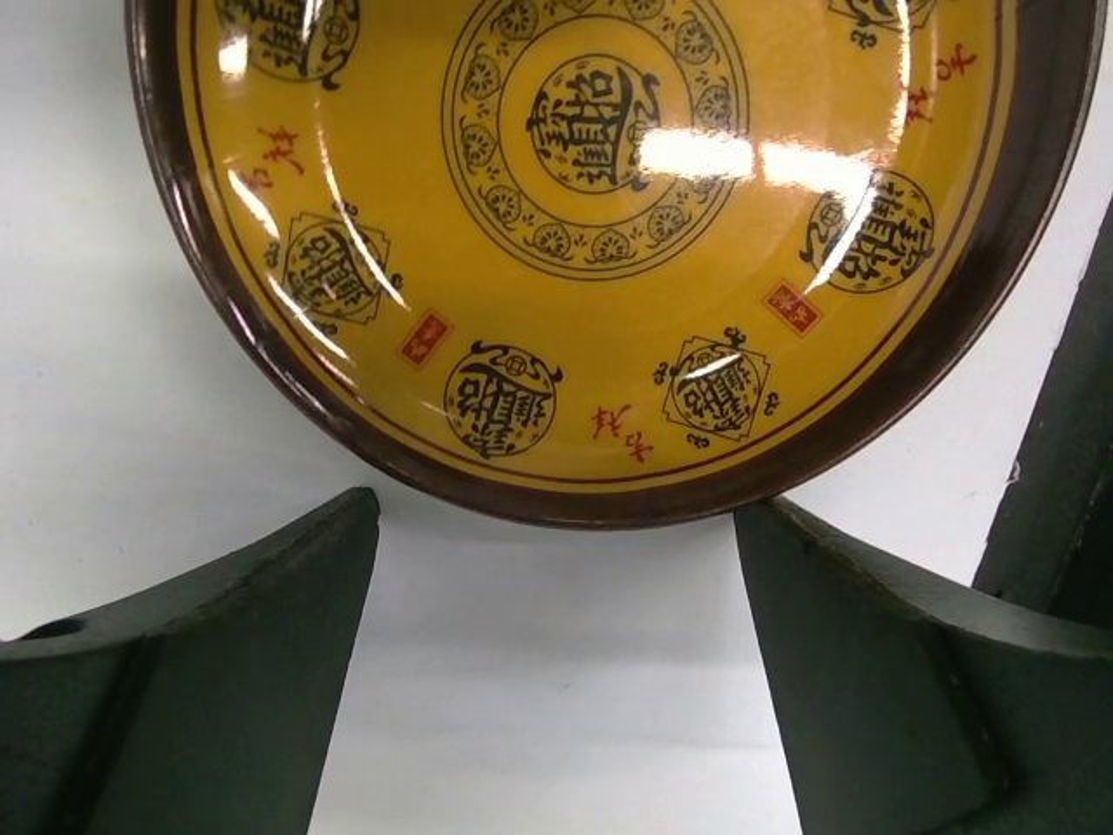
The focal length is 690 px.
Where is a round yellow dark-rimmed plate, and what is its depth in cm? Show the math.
Position in the image: (593, 261)
Edges: (193, 263), (1021, 263)
Size in pixels = 1021 − 193 = 828 px
Actual size ≈ 13.9 cm
Depth = focal length × actual size ÷ size in pixels = 690 × 13.9 ÷ 828 = 11.6 cm
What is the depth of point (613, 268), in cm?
12.9
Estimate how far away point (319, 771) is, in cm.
11.5
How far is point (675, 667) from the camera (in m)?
0.17
